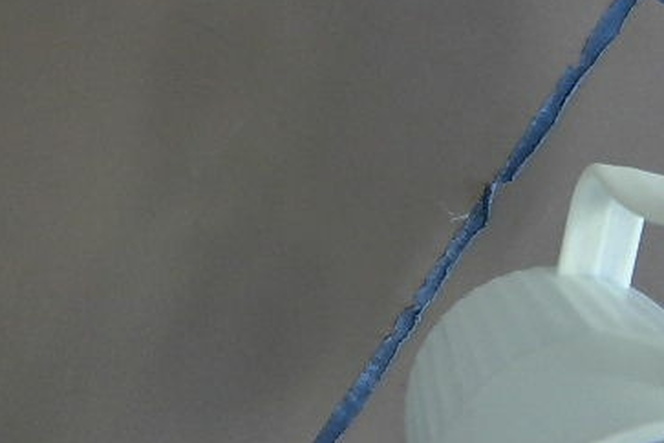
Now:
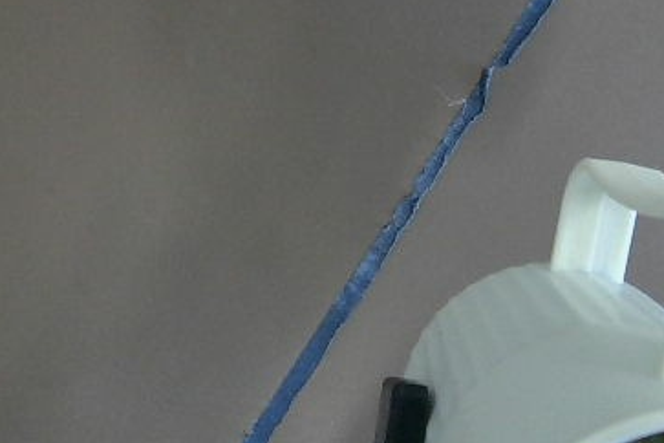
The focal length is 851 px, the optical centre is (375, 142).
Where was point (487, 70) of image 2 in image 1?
[490, 186]
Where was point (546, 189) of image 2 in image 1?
hidden
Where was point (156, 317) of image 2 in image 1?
[155, 424]
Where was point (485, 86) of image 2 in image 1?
[488, 202]
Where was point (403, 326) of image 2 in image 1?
[403, 437]
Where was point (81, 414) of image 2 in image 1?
out of view
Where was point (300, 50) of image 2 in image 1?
[305, 164]
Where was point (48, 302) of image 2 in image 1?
[48, 407]
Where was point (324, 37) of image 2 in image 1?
[329, 151]
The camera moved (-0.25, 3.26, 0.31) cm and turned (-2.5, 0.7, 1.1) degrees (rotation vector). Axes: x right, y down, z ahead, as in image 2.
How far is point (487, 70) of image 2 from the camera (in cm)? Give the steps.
Same point in image 1: (490, 186)
Lens distortion: small
Corrected for the turn = (490, 186) rotated by (2.5, -0.7, -1.1) degrees = (480, 147)
Disparity in y = 147 − 70 = 77 px
Pixels from centre = 147 − 142 = 5 px
Depth = (focal length × move down − pixels from centre × move ahead) ÷ disparity = (851 × 3.26 − 5 × 0.31) ÷ 77 = (2774.26 − 1.55) ÷ 77 = 2772.71 ÷ 77 = 36.0 cm
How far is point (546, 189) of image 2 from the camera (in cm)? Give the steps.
Same point in image 1: hidden, so can't triangulate
Depth by eye ≈ 37.9 cm
